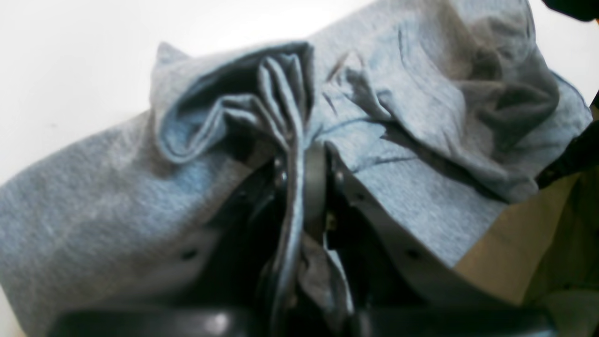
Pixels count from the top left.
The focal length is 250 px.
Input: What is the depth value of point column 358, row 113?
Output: 6.5 in.
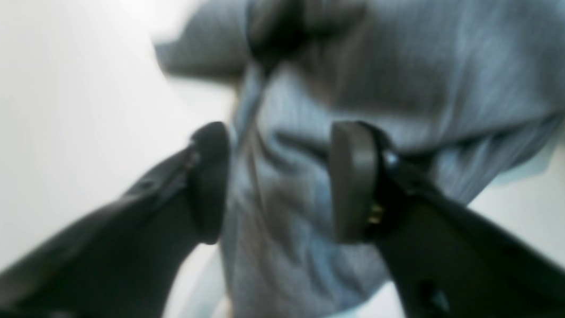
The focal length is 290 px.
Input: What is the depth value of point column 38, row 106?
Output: 6.6 in.
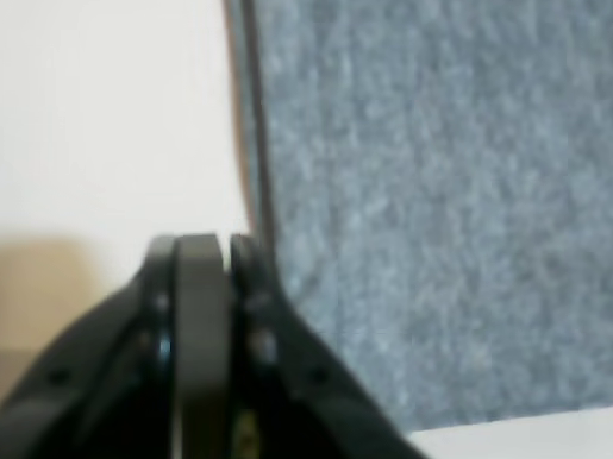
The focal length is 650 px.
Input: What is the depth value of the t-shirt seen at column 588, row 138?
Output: 6.2 in.
